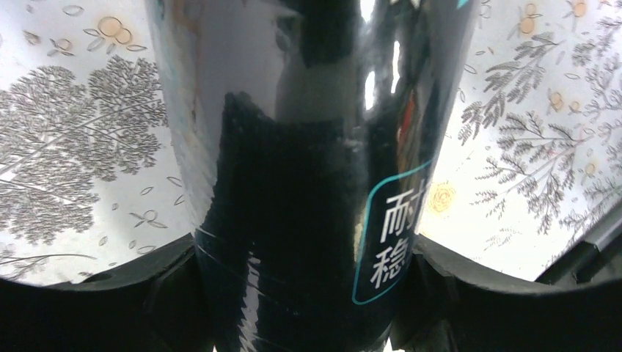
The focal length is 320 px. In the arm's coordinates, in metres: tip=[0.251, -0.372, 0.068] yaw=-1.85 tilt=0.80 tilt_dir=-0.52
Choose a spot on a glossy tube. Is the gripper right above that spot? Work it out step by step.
Glossy tube: pixel (309, 83)
Going straight down, the gripper lands at: (307, 219)
Gap right in the image ≈ -0.023 m
Gap up in the image ≈ 0.042 m
Image right, in the arm's axes = (cos(yaw), sin(yaw)) = (cos(-1.85), sin(-1.85)) = (-0.276, -0.961)
Image up, in the arm's axes = (-sin(yaw), cos(yaw)) = (0.961, -0.276)
Move = gap right * image right + gap up * image up = -0.023 * (-0.276, -0.961) + 0.042 * (0.961, -0.276) = (0.047, 0.011) m
New position = tip + move = (0.251, -0.372) + (0.047, 0.011) = (0.298, -0.361) m
Distance to move = sqrt(0.047^2 + 0.011^2) = 0.048 m
Lined up (within 0.02 m)? 0.048 >= 0.02, so no
